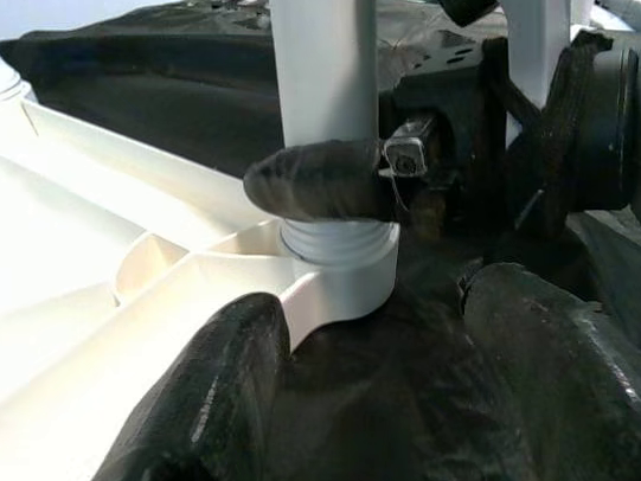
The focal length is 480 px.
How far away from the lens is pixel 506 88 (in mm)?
130

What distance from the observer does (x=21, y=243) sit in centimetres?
25.1

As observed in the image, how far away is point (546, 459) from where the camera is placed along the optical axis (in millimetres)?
70

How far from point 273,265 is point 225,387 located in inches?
5.52

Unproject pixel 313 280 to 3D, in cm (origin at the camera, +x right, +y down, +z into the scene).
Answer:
(-0.3, 1.6, 19.4)

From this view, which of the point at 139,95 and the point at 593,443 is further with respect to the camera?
the point at 139,95

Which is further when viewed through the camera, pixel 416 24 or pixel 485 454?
pixel 416 24

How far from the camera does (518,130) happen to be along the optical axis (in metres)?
0.131

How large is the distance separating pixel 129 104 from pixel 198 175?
0.578 feet

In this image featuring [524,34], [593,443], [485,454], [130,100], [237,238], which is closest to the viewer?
[593,443]

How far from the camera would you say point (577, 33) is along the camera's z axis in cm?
13.1

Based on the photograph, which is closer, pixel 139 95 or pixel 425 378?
pixel 425 378

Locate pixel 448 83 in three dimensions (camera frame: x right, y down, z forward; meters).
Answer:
(0.037, -0.045, 0.139)

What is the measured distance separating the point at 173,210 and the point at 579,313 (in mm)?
217

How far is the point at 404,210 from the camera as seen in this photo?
152 mm

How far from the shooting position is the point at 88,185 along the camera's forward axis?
0.277 meters

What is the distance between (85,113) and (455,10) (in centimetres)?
33.3

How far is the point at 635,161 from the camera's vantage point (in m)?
0.125

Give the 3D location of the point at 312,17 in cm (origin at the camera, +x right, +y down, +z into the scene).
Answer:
(-0.3, -7.3, 16.0)

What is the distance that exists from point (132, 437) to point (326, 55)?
13.8cm

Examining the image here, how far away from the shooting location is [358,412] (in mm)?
177

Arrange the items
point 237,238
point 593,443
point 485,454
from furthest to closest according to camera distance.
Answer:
point 237,238, point 485,454, point 593,443
